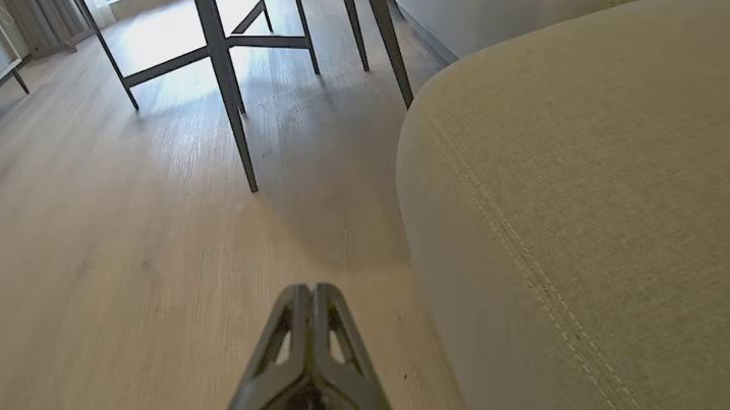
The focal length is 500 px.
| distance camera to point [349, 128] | 123 centimetres. |
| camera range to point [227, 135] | 140 centimetres. |
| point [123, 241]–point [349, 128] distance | 59 centimetres. |
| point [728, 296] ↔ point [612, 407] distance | 7 centimetres. |
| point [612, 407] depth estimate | 23 centimetres. |
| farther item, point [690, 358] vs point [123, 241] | Point [123, 241]. |
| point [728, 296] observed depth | 23 centimetres. |
